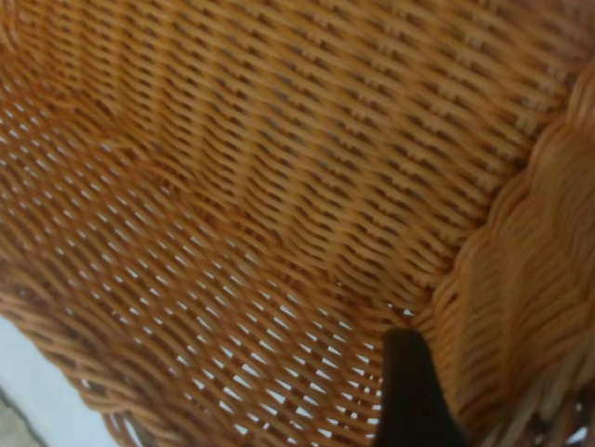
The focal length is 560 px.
**i need the depth for the spot at pixel (34,91)**
25 cm

**Which object lies further away from the lens, the spot at pixel (55,409) or the spot at pixel (416,426)?**
the spot at pixel (55,409)

**Depth-wise, the spot at pixel (402,381) or the spot at pixel (57,392): which comes first?**
the spot at pixel (402,381)

**How much distance separates the camera from the spot at pixel (396,352)?**
11 cm

**Please tell me the depth of the spot at pixel (416,400) as seen from the camera.**
9 cm

**From the spot at pixel (396,352), how far is the spot at pixel (34,91)?**
21 cm

**How far is the spot at pixel (57,392) located from the spot at pixel (416,426)?**
37 cm

